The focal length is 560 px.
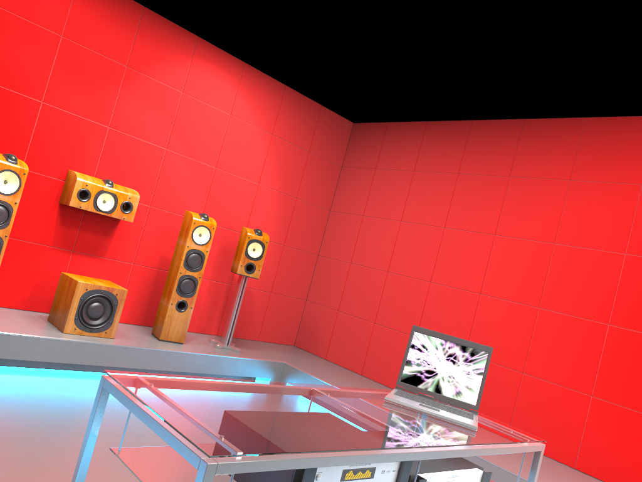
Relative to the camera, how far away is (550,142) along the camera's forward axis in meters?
4.40

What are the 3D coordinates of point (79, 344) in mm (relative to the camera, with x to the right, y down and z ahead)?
(-1570, 672, 3621)

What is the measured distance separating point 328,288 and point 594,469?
2914 mm

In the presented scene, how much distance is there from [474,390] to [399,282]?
2.93 meters

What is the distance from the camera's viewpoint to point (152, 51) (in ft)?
14.7

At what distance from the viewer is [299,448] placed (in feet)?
4.19

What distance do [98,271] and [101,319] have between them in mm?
669

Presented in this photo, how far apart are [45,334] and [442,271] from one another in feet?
10.2

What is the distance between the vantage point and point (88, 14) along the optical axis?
13.5 ft

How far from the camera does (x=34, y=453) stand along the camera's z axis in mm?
2440

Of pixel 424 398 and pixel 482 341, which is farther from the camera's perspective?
pixel 482 341

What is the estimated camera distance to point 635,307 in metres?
3.71

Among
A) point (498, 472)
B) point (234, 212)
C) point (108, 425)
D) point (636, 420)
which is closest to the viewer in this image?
point (108, 425)

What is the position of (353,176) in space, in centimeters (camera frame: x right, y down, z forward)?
(35, -68, 589)

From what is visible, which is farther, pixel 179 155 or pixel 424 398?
pixel 179 155

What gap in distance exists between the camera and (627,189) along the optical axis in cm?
391

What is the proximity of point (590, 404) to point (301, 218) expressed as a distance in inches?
124

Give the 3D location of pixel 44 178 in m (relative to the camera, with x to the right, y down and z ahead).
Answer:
(-2.02, -0.46, 4.08)

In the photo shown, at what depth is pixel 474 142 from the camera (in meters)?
4.91

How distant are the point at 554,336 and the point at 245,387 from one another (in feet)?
9.96

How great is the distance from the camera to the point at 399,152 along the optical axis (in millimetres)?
5511

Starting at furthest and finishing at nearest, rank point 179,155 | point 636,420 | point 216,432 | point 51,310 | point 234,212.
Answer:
point 234,212 → point 179,155 → point 51,310 → point 636,420 → point 216,432

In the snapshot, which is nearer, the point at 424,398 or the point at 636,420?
the point at 424,398
